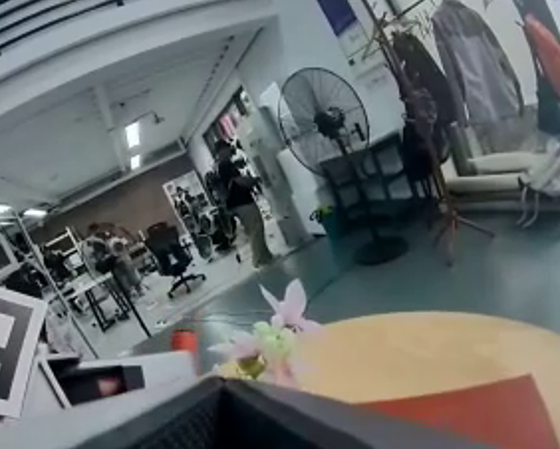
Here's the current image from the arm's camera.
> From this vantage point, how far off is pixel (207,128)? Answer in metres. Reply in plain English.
Pixel (207,128) is at a depth of 4.87 metres.
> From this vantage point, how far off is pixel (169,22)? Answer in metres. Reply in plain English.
Pixel (169,22) is at a depth of 2.34 metres.
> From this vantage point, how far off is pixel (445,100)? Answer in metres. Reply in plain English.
Pixel (445,100) is at a depth of 2.10 metres.
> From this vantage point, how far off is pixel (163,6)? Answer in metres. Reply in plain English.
Pixel (163,6) is at a depth of 2.24 metres.
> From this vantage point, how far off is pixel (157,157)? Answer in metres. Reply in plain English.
Pixel (157,157) is at a depth of 4.72 metres.
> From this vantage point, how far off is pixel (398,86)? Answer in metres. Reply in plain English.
Pixel (398,86) is at a depth of 2.19 metres.
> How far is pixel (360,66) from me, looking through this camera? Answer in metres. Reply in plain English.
In camera coordinates, pixel (360,66) has a depth of 2.42 metres.
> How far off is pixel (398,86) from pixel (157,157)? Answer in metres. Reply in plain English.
The distance of pixel (157,157) from pixel (398,86) is about 3.90 metres.
